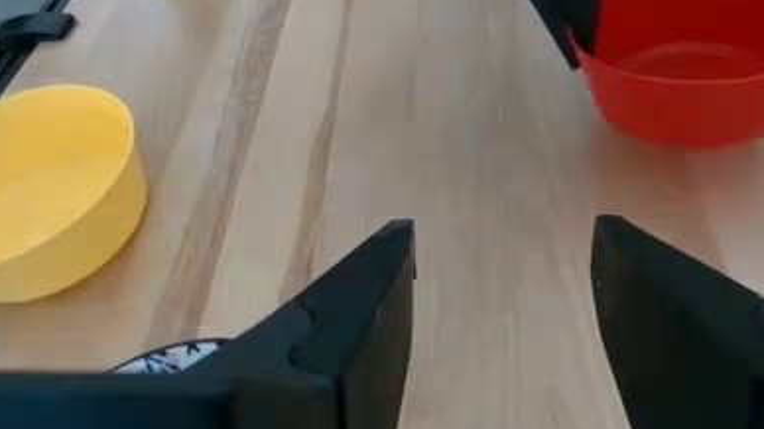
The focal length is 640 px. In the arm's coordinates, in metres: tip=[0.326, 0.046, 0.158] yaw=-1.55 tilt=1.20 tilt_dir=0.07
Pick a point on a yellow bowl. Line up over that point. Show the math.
Yellow bowl: pixel (10, 191)
Where the gripper would land: below the image
Offset right in the image ≈ -0.268 m
Offset up in the image ≈ 0.169 m
Image right, in the arm's axes = (cos(yaw), sin(yaw)) = (cos(-1.55), sin(-1.55)) = (0.021, -1.000)
Image up, in the arm's axes = (-sin(yaw), cos(yaw)) = (1.000, 0.021)
Move = offset right × image right + offset up × image up = -0.268 × (0.021, -1.000) + 0.169 × (1.000, 0.021) = (0.163, 0.272) m
Target = tip + move = (0.326, 0.046) + (0.163, 0.272) = (0.489, 0.318) m
Length of the move = √(0.163² + 0.272²) = 0.317 m
Lined up before moving (within 0.02 m)? 0.317 ≥ 0.02, so no
